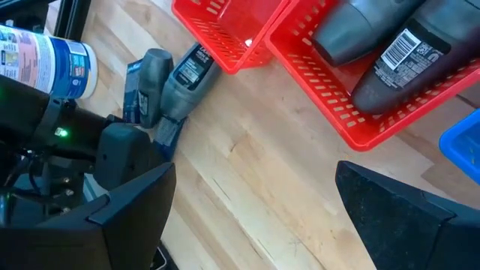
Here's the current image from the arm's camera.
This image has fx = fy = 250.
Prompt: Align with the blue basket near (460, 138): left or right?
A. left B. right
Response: B

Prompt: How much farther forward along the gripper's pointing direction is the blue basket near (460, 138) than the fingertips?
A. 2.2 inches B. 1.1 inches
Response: B

